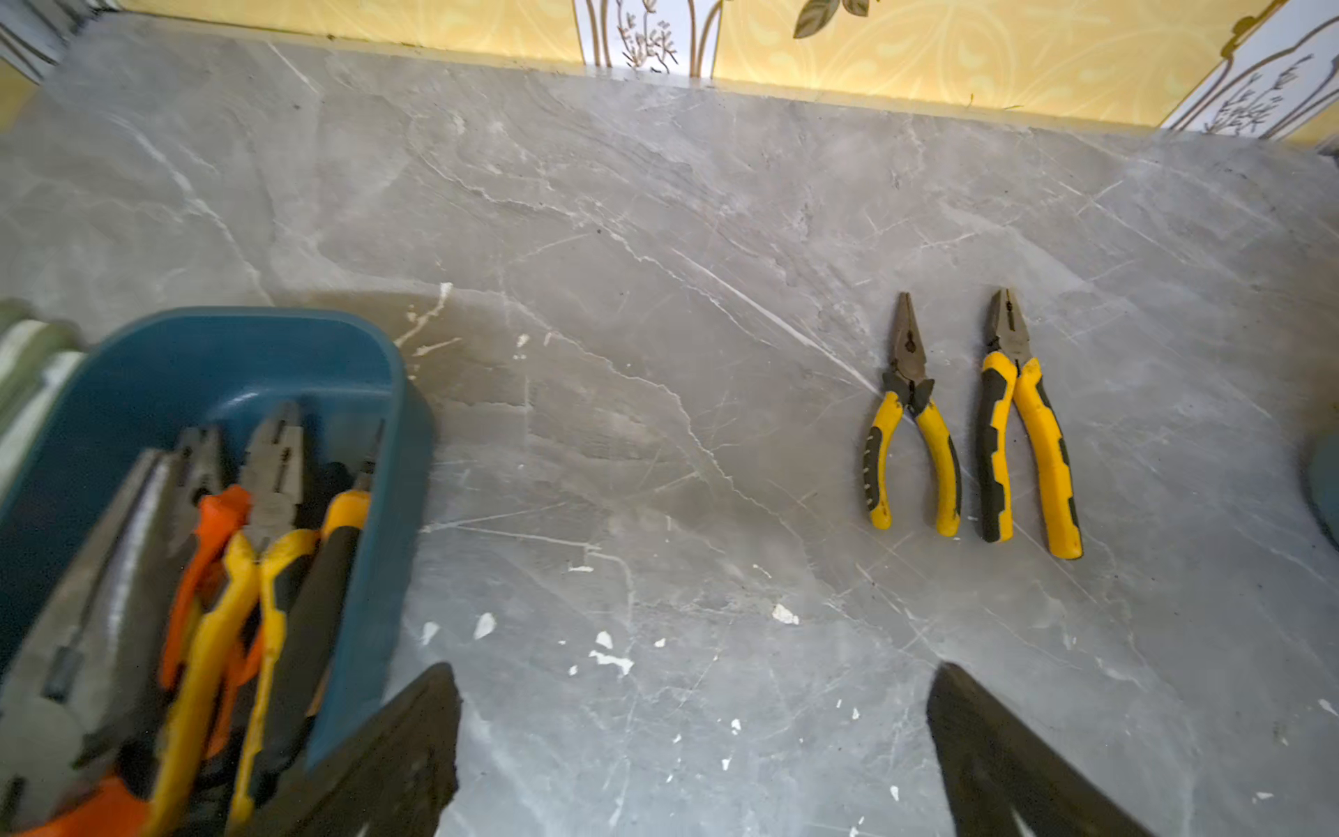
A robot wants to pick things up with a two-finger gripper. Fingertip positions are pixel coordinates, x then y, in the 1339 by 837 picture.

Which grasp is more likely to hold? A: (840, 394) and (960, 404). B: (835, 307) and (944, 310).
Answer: A

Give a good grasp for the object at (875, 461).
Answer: [[858, 398], [946, 408]]

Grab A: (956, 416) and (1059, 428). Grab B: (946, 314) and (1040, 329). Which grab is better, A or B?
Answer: A

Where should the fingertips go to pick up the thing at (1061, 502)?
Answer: [[962, 403], [1078, 505]]

